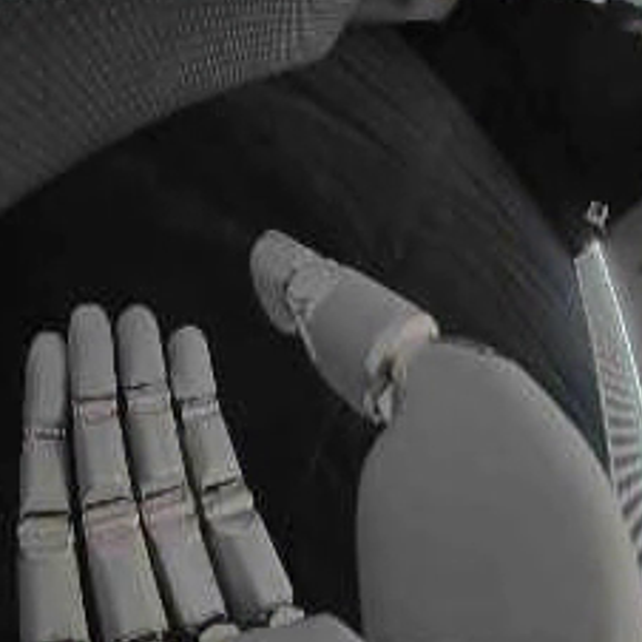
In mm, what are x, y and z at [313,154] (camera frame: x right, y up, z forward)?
(-17, 376, 1062)

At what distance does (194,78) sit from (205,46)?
0.027 m

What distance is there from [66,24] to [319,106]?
107.3 centimetres

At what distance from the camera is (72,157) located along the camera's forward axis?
24.2 centimetres

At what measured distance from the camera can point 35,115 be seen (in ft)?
0.620

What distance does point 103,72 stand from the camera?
0.225 m

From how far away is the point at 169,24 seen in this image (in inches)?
10.00

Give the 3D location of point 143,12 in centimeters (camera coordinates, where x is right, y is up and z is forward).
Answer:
(-11.8, 17.5, 22.3)

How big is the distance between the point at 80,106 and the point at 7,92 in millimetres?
66

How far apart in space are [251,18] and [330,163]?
0.761 metres

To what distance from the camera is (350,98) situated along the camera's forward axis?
1.299 m

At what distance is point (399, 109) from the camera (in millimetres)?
1512

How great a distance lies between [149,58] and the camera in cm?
25.9

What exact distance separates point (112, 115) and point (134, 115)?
0.099 ft

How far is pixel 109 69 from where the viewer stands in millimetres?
228

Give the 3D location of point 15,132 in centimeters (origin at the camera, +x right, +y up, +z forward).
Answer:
(-17.9, 9.9, 18.0)

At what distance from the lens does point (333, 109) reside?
1.206 meters
